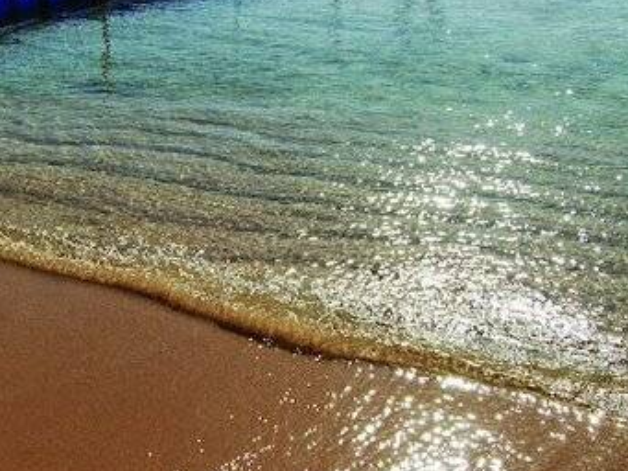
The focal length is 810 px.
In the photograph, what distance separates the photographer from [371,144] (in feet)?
20.2

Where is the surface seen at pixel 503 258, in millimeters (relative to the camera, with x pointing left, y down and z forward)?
(-1038, 123, 4467)

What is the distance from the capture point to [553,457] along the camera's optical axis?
10.0 ft

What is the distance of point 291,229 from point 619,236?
191cm

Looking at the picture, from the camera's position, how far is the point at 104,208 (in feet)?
16.4

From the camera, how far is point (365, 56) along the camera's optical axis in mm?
8919

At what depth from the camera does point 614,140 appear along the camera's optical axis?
637 centimetres

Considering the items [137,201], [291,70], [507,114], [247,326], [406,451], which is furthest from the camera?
[291,70]

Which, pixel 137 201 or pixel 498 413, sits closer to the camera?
pixel 498 413

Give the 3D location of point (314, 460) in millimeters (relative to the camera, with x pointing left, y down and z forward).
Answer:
(0, 818, 2991)

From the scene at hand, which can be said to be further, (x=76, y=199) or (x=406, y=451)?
(x=76, y=199)

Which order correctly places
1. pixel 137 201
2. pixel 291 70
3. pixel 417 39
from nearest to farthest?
pixel 137 201 < pixel 291 70 < pixel 417 39

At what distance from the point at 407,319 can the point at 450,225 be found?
113 centimetres

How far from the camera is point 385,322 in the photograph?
384 centimetres

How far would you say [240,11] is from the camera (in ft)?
37.1

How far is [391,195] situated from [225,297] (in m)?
1.61

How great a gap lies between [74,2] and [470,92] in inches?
254

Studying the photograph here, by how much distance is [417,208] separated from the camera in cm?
505

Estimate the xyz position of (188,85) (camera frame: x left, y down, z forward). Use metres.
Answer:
(1.19, -1.43, 7.68)

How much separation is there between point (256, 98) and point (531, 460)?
16.1 ft

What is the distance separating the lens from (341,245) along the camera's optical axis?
4567 mm

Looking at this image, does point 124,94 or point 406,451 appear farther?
point 124,94

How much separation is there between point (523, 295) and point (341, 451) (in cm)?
151
